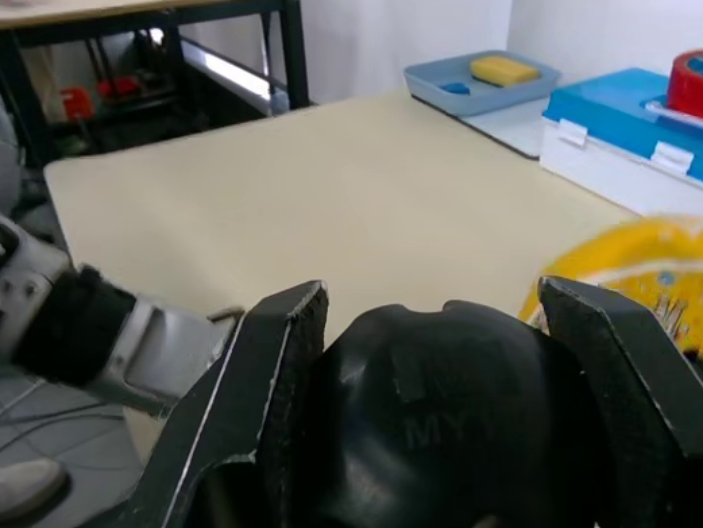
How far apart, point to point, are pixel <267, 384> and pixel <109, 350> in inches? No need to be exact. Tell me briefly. About 10 inches.
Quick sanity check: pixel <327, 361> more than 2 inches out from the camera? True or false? true
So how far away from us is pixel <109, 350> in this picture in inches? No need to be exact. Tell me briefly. Looks like 11 inches.
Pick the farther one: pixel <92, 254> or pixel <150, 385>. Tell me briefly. Farther: pixel <92, 254>
